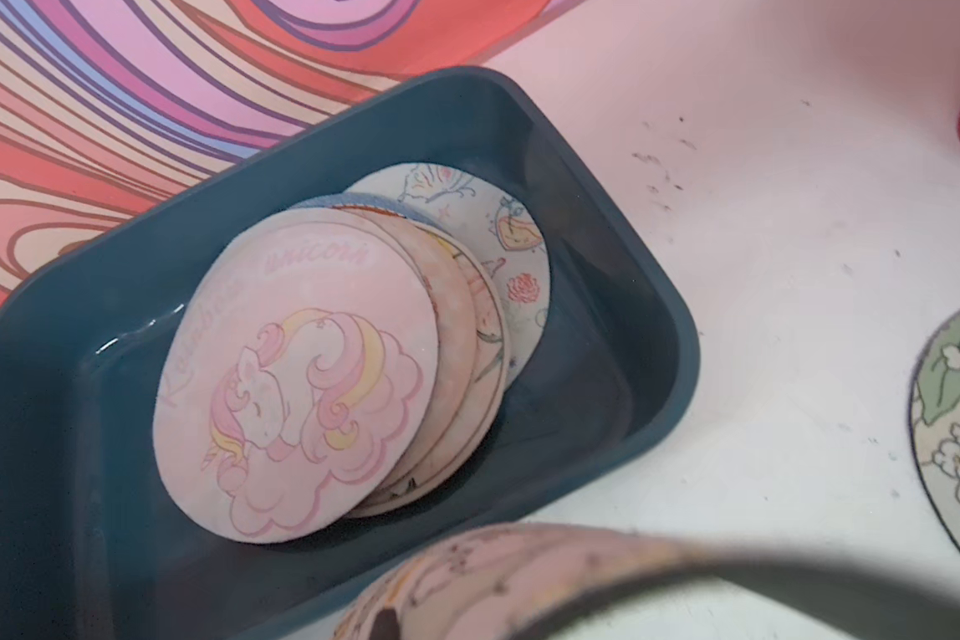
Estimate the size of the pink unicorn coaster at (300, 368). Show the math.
Actual size ≈ 17.9 cm
Edge pixels: (236, 539), (357, 226)
Size in pixels = √((357 - 236)² + (539 - 226)²) = 336 px
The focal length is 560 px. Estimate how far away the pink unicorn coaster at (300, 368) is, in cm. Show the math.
Distance = focal length × actual size / size in pixels = 560 × 17.9 / 336 = 29.8 cm
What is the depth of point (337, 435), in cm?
28.7
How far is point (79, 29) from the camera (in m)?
0.352
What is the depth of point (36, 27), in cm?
34.1
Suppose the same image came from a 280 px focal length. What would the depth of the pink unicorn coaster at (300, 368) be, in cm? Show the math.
Distance = focal length × actual size / size in pixels = 280 × 17.9 / 336 = 14.9 cm
